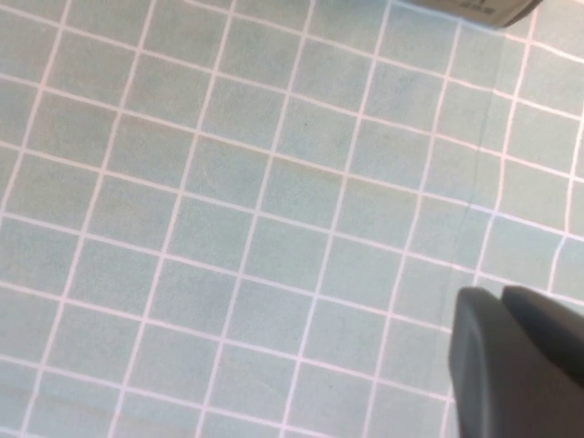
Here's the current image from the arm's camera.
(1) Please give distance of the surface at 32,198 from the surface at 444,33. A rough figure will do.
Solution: It comes to 290 mm.
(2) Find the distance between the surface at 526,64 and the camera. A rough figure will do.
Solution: Maybe 381 mm.
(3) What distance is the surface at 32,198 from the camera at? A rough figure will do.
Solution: Depth: 344 mm.
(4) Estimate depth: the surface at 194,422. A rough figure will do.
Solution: Roughly 338 mm.
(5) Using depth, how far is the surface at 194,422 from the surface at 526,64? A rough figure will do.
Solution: roughly 321 mm
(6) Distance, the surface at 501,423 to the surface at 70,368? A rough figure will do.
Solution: I'd say 312 mm.
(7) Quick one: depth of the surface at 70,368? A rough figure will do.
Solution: Around 335 mm.
